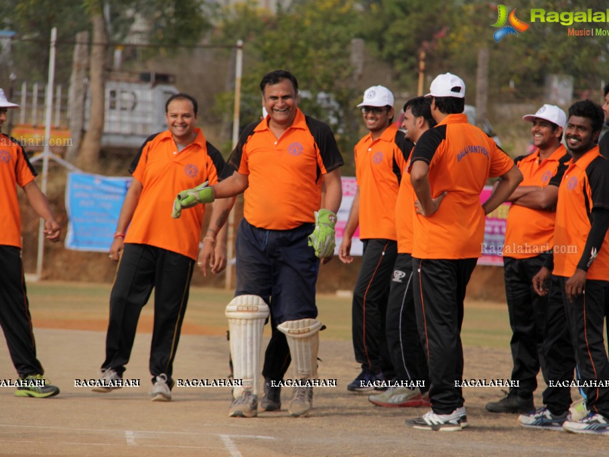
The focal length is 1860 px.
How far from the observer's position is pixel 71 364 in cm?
1871

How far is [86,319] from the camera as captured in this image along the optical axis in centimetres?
2834

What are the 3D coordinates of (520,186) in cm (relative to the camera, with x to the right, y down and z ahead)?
(176, -34, 1517)

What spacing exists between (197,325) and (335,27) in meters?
51.5

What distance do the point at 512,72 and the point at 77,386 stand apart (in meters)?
45.7

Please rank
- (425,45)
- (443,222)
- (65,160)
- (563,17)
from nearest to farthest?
1. (443,222)
2. (563,17)
3. (65,160)
4. (425,45)

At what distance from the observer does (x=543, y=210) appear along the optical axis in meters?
14.9

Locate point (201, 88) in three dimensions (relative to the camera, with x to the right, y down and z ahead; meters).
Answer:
(-4.11, -5.60, 74.01)

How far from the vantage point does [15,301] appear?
15.1 m

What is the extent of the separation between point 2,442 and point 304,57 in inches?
1532

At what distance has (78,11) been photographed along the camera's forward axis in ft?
187

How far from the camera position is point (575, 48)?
135 feet

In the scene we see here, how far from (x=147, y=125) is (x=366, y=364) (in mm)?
34538

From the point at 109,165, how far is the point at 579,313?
33.7m

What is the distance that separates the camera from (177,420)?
44.9 feet

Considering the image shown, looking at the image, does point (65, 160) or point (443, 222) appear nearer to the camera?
point (443, 222)

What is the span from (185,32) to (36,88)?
9.88 metres

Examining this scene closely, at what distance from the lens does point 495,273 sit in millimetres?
39738

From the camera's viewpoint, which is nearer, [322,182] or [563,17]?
[322,182]

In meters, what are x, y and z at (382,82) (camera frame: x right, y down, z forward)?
(2.94, -5.51, 70.12)

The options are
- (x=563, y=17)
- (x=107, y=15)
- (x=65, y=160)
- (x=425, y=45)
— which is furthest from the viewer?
(x=425, y=45)

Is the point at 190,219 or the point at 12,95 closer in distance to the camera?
the point at 190,219

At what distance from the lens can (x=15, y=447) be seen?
437 inches
